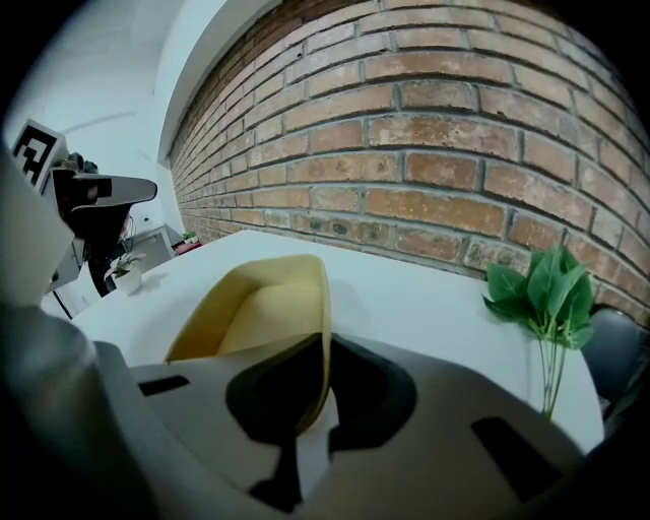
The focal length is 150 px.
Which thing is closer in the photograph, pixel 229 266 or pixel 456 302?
pixel 456 302

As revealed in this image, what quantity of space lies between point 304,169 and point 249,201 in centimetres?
25.1

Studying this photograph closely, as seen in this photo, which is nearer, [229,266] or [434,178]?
[434,178]

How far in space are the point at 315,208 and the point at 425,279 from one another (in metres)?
0.250

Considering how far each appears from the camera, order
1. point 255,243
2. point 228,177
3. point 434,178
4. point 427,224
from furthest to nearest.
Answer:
point 228,177
point 255,243
point 427,224
point 434,178

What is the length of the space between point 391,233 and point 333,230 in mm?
119

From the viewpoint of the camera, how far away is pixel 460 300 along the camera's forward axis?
0.161 metres

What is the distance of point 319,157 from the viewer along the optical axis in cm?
26.8

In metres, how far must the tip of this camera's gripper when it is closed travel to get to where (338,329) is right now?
0.056

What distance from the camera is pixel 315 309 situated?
158 millimetres

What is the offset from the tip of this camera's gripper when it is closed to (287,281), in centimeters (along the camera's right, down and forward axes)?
(-3.9, -2.4, 8.1)

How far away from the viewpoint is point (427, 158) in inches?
6.92

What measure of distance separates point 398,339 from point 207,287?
282 mm

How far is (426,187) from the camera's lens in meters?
0.194

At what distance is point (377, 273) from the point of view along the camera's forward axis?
233 millimetres

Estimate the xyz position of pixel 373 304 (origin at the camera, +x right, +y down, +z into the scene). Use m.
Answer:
(0.060, 0.056, 0.180)

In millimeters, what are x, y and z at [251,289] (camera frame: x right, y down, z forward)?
(-94, 40, 185)

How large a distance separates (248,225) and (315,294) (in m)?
0.452

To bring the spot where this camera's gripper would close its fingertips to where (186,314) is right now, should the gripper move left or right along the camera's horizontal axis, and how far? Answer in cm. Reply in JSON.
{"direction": "left", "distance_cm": 18.4}

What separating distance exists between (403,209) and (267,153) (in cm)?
34.4

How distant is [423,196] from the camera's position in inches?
7.94

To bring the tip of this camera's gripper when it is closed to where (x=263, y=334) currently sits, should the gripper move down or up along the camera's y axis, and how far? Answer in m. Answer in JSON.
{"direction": "down", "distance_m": 0.027}

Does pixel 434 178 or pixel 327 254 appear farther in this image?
pixel 327 254

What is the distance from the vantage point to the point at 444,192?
0.182m

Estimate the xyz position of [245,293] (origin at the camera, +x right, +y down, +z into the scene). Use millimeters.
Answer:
(-100, 43, 179)

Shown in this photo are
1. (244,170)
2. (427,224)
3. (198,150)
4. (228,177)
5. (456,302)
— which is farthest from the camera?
(198,150)

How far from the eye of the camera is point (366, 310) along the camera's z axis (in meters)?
0.173
